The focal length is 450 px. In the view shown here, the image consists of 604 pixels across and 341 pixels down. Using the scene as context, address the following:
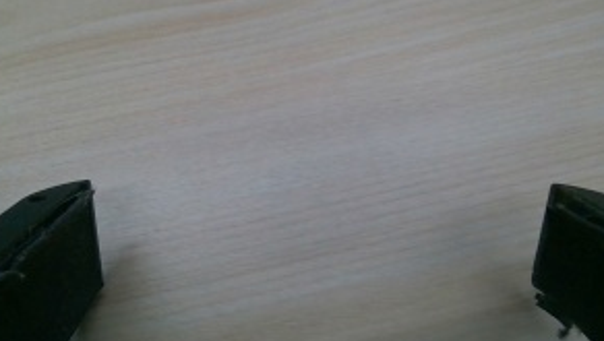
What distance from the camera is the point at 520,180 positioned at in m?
0.124

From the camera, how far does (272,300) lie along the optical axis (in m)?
0.107

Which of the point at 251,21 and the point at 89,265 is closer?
the point at 89,265

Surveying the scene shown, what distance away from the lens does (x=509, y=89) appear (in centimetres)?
13.6

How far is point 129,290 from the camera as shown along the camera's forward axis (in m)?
0.105

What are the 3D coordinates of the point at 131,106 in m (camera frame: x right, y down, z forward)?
(-0.049, -0.018, 0.126)

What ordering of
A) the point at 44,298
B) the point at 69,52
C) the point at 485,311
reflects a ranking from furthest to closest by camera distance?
the point at 69,52, the point at 485,311, the point at 44,298

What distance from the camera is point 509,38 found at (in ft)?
0.472

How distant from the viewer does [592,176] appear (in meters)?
0.124

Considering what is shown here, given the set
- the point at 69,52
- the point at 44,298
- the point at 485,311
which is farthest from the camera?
the point at 69,52

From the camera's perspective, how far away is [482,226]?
118 millimetres

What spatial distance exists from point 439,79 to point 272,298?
3.17 inches

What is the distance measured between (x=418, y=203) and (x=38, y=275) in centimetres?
8.9

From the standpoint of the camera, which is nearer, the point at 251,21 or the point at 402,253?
the point at 402,253

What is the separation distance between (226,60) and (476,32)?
0.079 meters

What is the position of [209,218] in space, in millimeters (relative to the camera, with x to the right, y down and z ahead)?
(-24, 12, 114)

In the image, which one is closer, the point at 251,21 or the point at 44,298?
the point at 44,298

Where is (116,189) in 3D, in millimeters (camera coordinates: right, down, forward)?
(-49, 5, 116)

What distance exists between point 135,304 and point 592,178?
12.2cm

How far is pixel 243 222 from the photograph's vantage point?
114mm

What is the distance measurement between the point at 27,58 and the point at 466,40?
0.441 feet

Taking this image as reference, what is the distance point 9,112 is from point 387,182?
0.108 m

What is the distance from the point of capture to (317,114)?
0.128 meters
